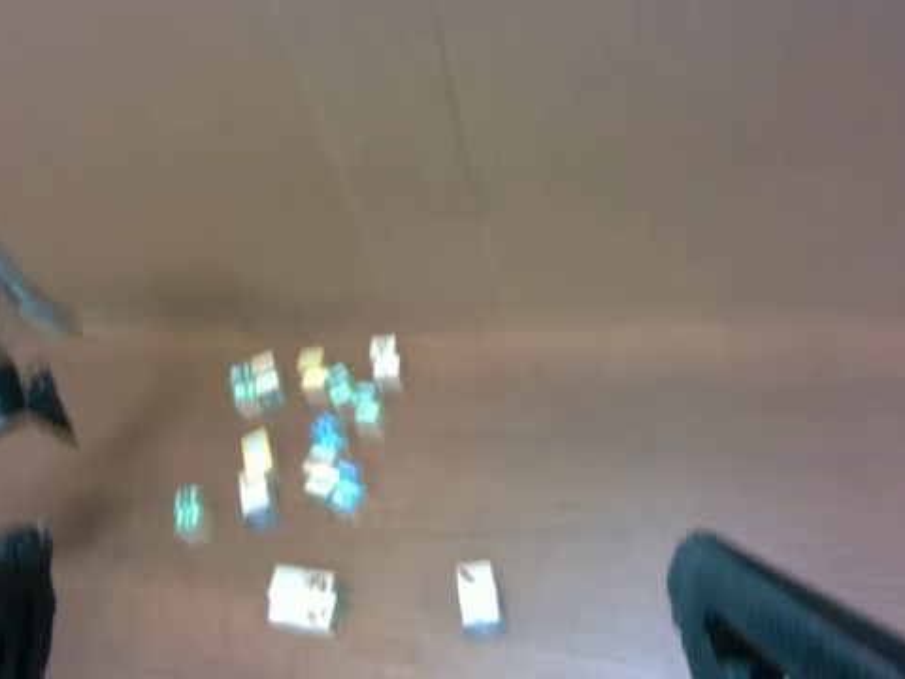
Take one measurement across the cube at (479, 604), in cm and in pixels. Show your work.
Actual size ≈ 6.4 cm
Edge pixels: (473, 563), (484, 636)
Size in pixels = sqrt((484 - 473)^2 + (636 - 563)^2) = 74 px
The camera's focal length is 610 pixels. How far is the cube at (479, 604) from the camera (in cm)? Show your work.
Distance = focal length * actual size / size in pixels = 610 * 6.4 / 74 = 52.8 cm
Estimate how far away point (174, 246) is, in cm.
83.8
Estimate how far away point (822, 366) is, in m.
0.59
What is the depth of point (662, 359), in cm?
64.9
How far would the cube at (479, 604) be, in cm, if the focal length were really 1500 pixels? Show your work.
Distance = focal length * actual size / size in pixels = 1500 * 6.4 / 74 = 129.7 cm
